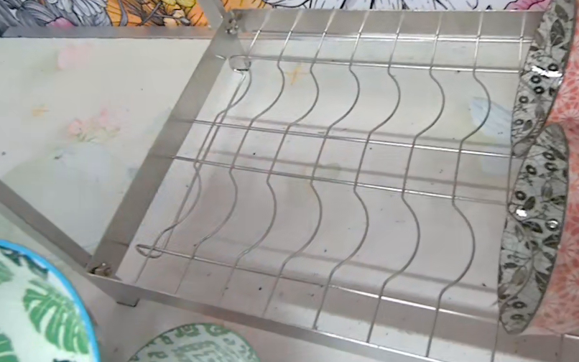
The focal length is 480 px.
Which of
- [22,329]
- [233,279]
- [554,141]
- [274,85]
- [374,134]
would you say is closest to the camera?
[22,329]

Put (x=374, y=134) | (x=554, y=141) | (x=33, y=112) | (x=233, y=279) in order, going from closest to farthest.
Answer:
(x=554, y=141)
(x=233, y=279)
(x=374, y=134)
(x=33, y=112)

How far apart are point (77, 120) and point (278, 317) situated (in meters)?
0.36

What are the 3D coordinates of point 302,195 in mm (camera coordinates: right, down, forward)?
(14, 13, 439)

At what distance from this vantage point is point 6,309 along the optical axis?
24.8 cm

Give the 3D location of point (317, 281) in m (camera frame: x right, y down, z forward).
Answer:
(0.026, 0.075, 0.390)

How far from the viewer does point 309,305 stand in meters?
0.38

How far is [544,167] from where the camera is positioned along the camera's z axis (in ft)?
0.99

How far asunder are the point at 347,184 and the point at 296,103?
11.2 centimetres

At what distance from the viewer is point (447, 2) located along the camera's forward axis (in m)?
0.50

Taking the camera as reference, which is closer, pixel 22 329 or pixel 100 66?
pixel 22 329

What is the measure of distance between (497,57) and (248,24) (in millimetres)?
260

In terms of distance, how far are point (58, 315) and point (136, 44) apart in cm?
47.3

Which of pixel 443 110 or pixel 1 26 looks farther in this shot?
pixel 1 26

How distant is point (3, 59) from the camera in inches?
28.49

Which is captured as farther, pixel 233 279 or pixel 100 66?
pixel 100 66

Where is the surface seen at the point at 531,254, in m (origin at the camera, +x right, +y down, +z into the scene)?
(0.165, 0.047, 0.312)

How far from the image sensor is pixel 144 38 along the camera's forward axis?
2.136 feet

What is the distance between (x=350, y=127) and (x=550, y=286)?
10.44 inches

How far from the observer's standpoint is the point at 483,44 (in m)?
0.40

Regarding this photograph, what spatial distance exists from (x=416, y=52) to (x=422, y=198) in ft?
0.40

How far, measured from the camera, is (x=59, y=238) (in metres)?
0.36

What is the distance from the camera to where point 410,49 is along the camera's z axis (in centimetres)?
41.8
